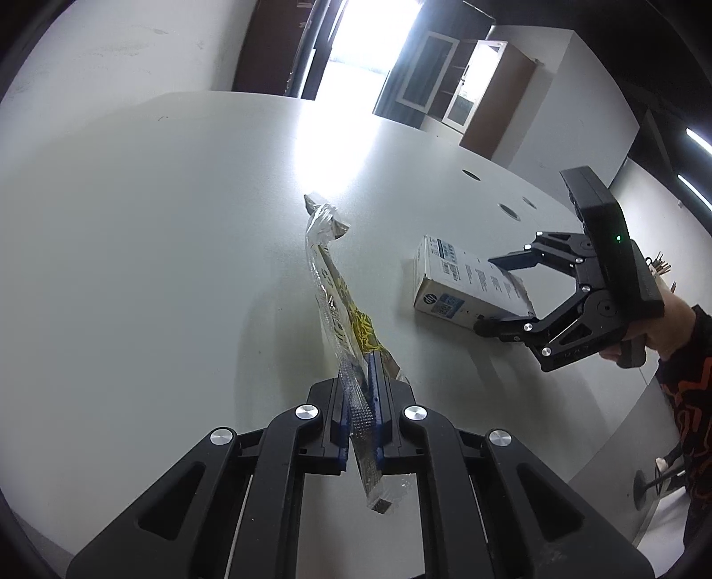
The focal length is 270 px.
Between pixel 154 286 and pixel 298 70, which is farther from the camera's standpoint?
pixel 298 70

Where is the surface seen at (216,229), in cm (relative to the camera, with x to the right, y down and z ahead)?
(-12.4, -5.7, 20.9)

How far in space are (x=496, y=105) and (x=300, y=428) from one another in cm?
274.4

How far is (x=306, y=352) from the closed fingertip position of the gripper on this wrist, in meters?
0.044

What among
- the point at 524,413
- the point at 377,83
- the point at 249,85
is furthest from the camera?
the point at 377,83

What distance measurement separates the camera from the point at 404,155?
1.835 ft

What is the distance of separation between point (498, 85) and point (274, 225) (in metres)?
2.612

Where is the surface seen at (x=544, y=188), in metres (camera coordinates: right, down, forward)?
(1.855, -1.073, 2.143)

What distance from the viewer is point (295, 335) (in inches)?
6.58

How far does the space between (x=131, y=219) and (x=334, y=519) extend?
0.282 metres

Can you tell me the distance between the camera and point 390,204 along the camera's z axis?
344mm

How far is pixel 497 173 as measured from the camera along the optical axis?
3.018ft

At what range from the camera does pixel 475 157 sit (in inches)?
39.05

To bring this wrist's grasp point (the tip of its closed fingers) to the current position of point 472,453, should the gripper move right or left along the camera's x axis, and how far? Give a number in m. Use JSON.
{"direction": "right", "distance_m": 0.033}

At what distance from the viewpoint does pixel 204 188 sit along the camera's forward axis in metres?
0.247

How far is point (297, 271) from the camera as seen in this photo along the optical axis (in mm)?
206

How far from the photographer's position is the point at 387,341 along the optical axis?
0.185 meters

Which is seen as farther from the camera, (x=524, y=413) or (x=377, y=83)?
(x=377, y=83)

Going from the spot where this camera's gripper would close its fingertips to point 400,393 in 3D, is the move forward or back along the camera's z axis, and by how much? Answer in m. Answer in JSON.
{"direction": "back", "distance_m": 0.035}

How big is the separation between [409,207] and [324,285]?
26.3 cm

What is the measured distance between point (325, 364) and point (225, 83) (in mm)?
2194

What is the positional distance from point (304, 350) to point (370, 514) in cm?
10.3

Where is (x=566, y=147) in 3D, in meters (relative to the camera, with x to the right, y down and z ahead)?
(2.010, -1.433, 1.788)

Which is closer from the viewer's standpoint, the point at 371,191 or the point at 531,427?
the point at 531,427

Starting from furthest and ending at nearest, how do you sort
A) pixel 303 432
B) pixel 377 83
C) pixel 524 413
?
pixel 377 83, pixel 524 413, pixel 303 432

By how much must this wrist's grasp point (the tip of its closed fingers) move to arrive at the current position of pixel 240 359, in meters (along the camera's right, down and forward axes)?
(-0.067, 0.002, 0.013)

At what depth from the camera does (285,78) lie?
1.628 meters
